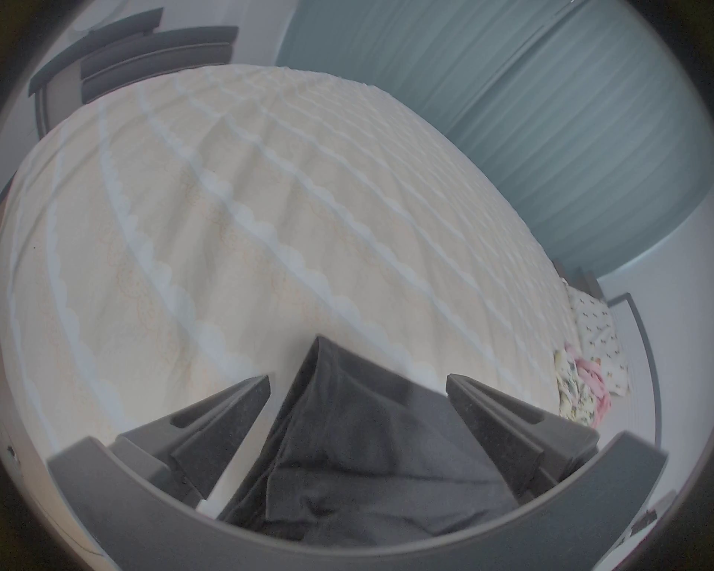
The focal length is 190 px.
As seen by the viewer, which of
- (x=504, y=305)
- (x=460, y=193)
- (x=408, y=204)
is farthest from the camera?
(x=460, y=193)

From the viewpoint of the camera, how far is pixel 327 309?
135mm

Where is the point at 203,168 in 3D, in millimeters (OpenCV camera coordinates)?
(-139, -107, 131)

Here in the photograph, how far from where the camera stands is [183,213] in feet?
0.361

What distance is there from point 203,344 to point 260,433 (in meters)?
0.059

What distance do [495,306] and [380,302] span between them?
209mm

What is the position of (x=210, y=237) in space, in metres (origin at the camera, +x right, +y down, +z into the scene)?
(-0.103, -0.034, 0.115)

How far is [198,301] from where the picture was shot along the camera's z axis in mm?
97

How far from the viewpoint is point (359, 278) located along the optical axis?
158mm

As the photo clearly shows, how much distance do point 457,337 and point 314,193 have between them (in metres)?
0.207

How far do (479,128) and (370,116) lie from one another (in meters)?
1.058

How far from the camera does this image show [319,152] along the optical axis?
0.699 ft

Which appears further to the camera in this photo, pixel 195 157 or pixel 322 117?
pixel 322 117

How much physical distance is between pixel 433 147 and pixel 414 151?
0.208 meters

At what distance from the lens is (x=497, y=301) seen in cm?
25.9

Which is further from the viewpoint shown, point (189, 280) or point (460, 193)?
point (460, 193)

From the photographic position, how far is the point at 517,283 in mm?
342

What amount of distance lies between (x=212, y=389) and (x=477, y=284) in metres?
0.307

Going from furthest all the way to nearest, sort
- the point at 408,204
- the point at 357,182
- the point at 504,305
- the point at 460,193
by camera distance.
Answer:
the point at 460,193 → the point at 504,305 → the point at 408,204 → the point at 357,182

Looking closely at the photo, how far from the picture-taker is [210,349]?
0.298 feet

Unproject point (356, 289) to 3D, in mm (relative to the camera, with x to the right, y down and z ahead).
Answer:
(0, 3, 153)

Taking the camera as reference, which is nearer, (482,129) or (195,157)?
(195,157)

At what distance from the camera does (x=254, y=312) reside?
0.365 feet
